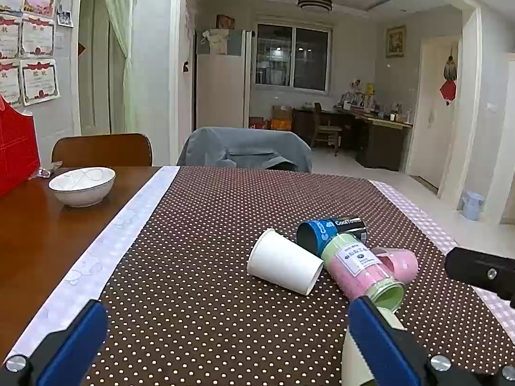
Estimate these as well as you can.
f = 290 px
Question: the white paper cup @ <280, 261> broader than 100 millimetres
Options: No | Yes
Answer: No

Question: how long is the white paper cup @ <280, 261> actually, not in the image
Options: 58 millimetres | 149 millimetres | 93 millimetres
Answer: 93 millimetres

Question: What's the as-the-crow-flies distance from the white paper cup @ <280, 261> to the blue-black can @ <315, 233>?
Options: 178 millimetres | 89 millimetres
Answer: 89 millimetres

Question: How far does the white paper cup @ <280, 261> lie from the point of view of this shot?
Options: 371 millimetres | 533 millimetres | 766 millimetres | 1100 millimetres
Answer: 371 millimetres

